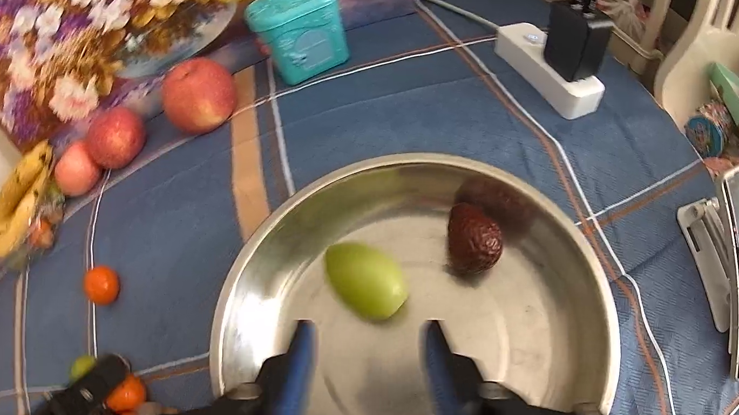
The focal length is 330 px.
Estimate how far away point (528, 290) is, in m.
0.182
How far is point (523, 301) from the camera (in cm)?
18.1
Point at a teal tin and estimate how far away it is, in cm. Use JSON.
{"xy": [300, 31], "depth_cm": 24.1}
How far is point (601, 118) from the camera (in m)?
0.221
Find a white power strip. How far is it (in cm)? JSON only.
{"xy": [546, 74], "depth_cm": 22.3}
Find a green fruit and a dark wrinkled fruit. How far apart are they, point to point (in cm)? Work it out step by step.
Green fruit: pixel (365, 282), depth ≈ 18.3 cm
Dark wrinkled fruit: pixel (475, 247), depth ≈ 17.2 cm
Gap across the image ≈ 6.3 cm
Depth gap = 18.3 − 17.2 = 1.1 cm
Total distance = √(gap across the image² + depth gap²) = √(6.3² + 1.1²) = 6.4 cm
